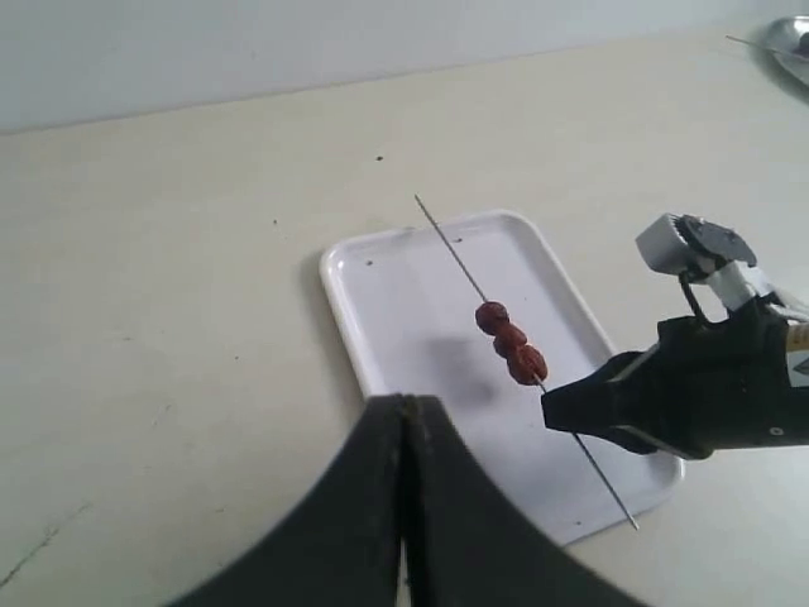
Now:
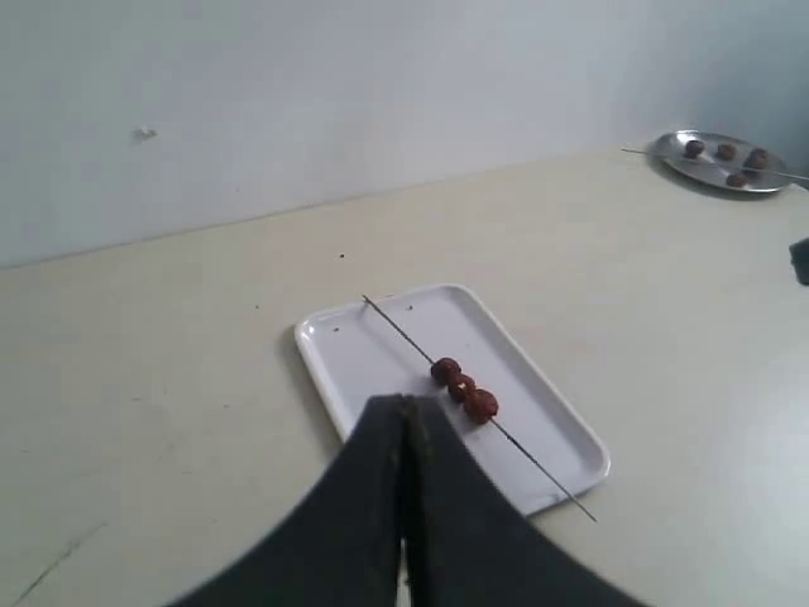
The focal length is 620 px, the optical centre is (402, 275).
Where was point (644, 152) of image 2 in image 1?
[750, 42]
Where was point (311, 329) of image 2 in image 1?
[340, 263]
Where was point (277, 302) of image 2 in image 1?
[299, 217]
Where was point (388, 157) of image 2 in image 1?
[446, 26]
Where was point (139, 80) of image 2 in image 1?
out of view
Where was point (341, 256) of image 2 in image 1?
[379, 158]
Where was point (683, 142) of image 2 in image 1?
[799, 32]
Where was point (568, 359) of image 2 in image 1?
[640, 325]
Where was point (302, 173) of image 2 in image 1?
[337, 40]
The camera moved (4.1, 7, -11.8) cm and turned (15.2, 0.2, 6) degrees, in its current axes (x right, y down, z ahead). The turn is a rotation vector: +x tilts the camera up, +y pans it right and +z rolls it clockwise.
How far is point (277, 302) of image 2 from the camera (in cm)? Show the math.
In image 1: (299, 217)
Lens distortion: small
Corrected for the turn = (299, 217) rotated by (-15.2, -0.2, -6) degrees = (299, 394)
Parallax in y = 394 - 302 = 92 px
Pixels from centre = 394 - 275 = 119 px
Depth = (focal length * move down - pixels from centre * move ahead) / parallax = (620 * 7 - 119 * (-11.8)) / 92 = (4340 - (-1404.2)) / 92 = 5744.2 / 92 = 62.4 cm
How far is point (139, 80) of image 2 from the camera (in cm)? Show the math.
In image 1: out of view, so can't triangulate
Estimated depth ≈ 58.8 cm
